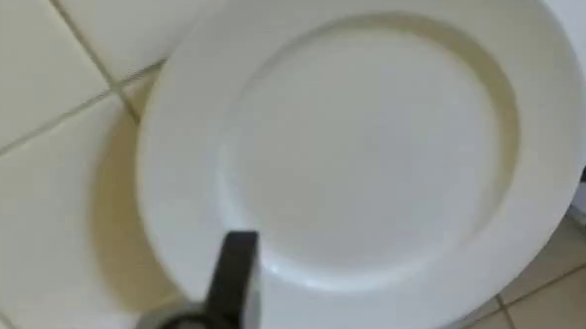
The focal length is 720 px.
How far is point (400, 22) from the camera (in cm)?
31.7
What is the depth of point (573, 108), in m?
0.337
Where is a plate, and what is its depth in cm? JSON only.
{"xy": [362, 122], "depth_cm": 33.6}
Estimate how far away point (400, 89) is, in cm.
33.2
